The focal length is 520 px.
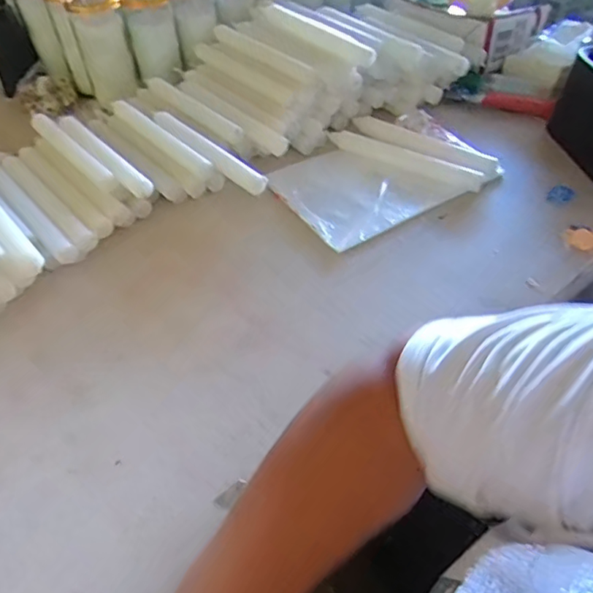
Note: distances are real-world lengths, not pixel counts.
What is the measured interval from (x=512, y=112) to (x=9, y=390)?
0.717 metres

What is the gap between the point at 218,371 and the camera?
1.525 ft

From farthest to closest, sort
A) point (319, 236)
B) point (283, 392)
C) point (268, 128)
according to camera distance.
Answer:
point (268, 128) → point (319, 236) → point (283, 392)

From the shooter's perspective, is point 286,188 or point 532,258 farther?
point 286,188

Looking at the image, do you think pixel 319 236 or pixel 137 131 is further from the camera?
pixel 137 131

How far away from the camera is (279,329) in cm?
49.5

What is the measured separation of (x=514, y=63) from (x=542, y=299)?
0.503 m

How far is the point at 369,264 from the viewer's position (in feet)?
1.775

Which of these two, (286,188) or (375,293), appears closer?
(375,293)

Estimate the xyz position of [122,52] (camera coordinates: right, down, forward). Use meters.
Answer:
(-0.249, -0.348, 0.750)

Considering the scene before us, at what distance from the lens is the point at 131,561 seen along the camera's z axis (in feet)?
1.202

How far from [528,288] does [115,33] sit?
639 mm

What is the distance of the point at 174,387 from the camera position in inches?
17.86

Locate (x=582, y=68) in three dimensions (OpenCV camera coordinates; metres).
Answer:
(0.354, -0.283, 0.651)

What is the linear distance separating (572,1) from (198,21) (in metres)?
0.688

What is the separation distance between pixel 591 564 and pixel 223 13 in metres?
0.866

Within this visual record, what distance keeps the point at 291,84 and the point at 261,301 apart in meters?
0.316

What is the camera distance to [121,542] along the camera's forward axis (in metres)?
0.374

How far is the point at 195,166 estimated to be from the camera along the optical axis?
0.586 meters

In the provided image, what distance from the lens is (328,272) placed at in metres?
0.539

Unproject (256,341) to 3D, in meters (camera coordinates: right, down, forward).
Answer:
(-0.037, 0.042, 0.485)

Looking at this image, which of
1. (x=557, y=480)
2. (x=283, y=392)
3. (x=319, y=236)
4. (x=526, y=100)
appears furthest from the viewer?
(x=526, y=100)

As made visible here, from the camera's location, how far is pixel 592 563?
194mm
